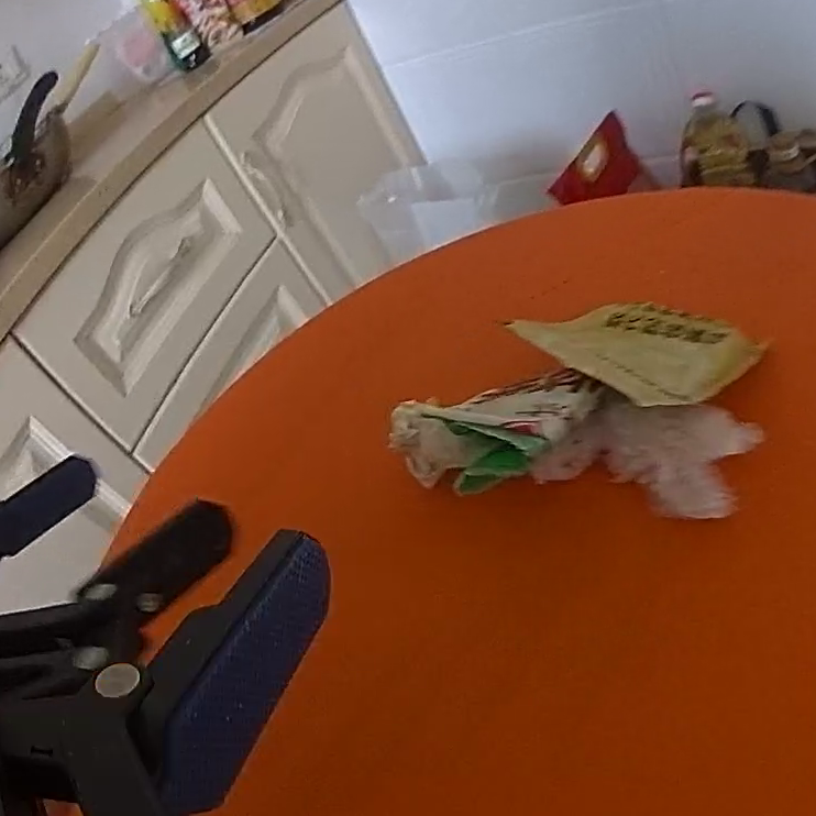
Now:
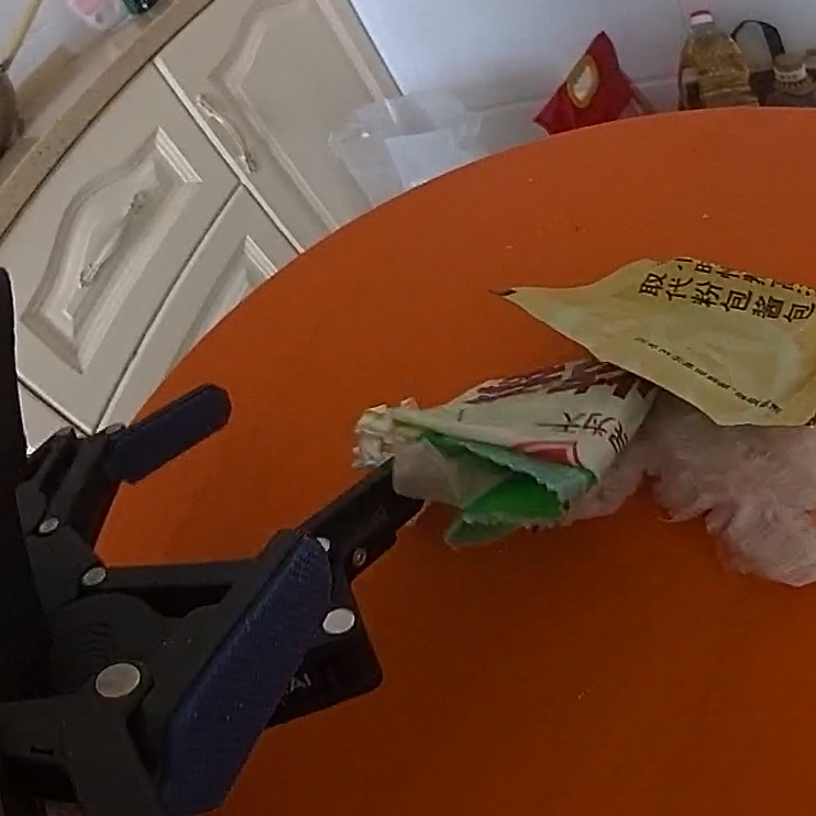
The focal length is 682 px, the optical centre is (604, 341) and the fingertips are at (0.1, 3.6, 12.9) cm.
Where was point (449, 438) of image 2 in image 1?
[458, 422]
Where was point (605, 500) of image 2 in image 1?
[570, 468]
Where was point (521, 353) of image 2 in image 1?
[516, 369]
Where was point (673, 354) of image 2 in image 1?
[619, 364]
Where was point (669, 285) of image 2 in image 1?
[626, 320]
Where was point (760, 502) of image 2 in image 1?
[674, 463]
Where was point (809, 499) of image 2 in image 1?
[704, 457]
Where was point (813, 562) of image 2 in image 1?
[712, 507]
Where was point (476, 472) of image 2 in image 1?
[474, 445]
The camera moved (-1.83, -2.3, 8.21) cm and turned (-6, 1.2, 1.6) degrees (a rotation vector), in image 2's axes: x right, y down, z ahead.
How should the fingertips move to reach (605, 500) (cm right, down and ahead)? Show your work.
Same point in image 1: (570, 468)
Lens distortion: small
Corrected for the turn = (570, 468) rotated by (6, -1.2, -1.6) degrees = (559, 396)
Parallax in y = 396 - 500 = -104 px
Pixels from centre = 396 - 341 = 55 px
Depth = (focal length * move down - pixels from centre * move ahead) / parallax = (682 * (-2.3) - 55 * 8.21) / (-104) = (-1568.6 - 451.55) / (-104) = -2020.15 / (-104) = 19.4 cm
Right of the camera = (x - centre x) * depth / focal length = (605 - 604) * 19.4 / 682 = 0.0 cm
Down from the camera = (y - centre y) * depth / focal length = (500 - 341) * 19.4 / 682 = 4.5 cm
Offset = (right, down, depth) - fingertips = (0.0, 4.5, 19.4) - (0.1, 3.6, 12.9) = (-0.1, 0.9, 6.5) cm
Is that point where the fingertips would close? no
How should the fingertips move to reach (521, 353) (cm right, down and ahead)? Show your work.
Same point in image 1: (516, 369)
Lens distortion: small
Corrected for the turn = (516, 369) rotated by (6, -1.2, -1.6) degrees = (501, 300)
Parallax in y = 300 - 353 = -53 px
Pixels from centre = 300 - 341 = -41 px
Depth = (focal length * move down - pixels from centre * move ahead) / parallax = (682 * (-2.3) - (-41) * 8.21) / (-53) = (-1568.6 - (-336.61)) / (-53) = -1231.99 / (-53) = 23.2 cm
Right of the camera = (x - centre x) * depth / focal length = (521 - 604) * 23.2 / 682 = -2.8 cm
Down from the camera = (y - centre y) * depth / focal length = (353 - 341) * 23.2 / 682 = 0.4 cm
Offset = (right, down, depth) - fingertips = (-2.8, 0.4, 23.2) - (0.1, 3.6, 12.9) = (-2.9, -3.2, 10.3) cm
Is that point where the fingertips would close? no
